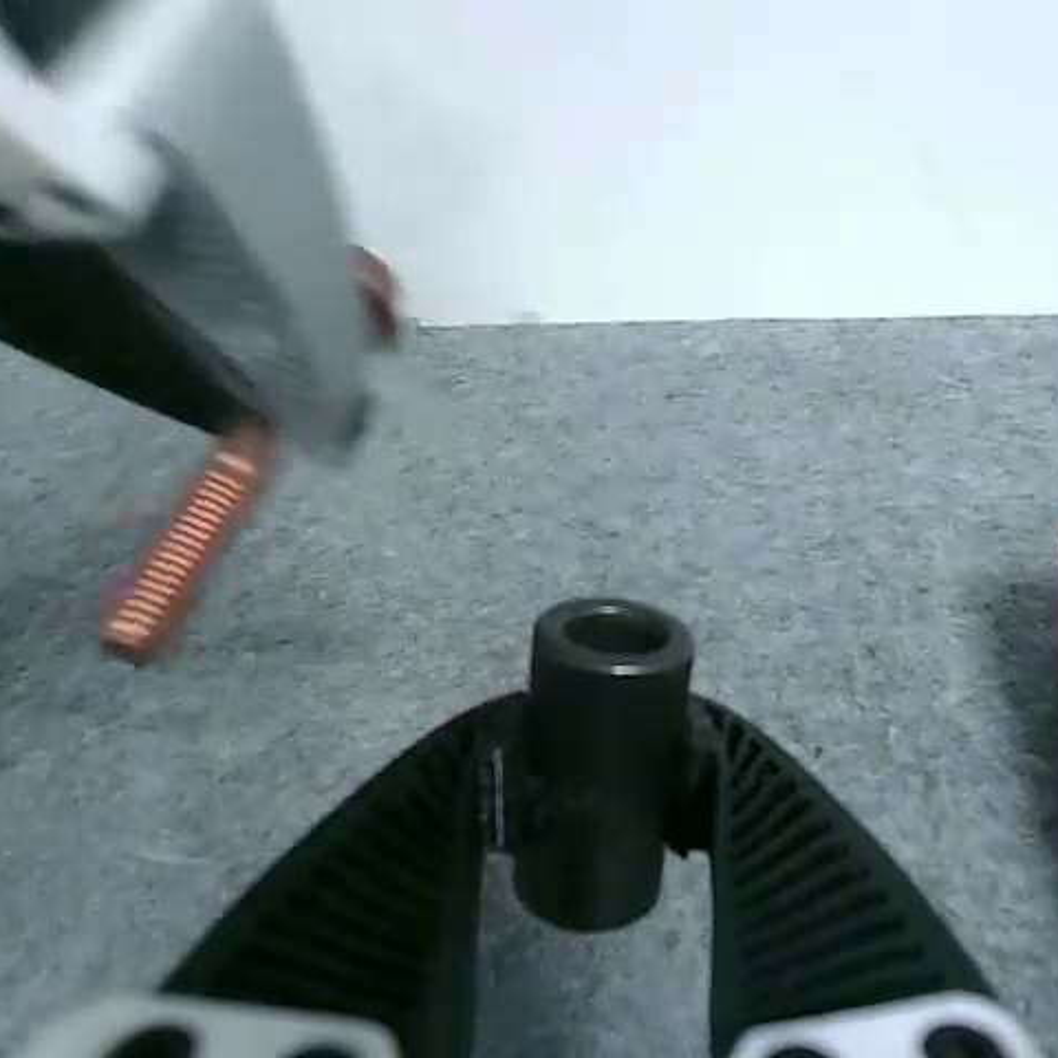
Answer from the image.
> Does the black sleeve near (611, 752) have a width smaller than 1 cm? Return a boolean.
false
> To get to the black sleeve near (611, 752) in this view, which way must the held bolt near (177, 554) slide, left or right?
right
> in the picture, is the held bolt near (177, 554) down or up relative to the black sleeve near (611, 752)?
up
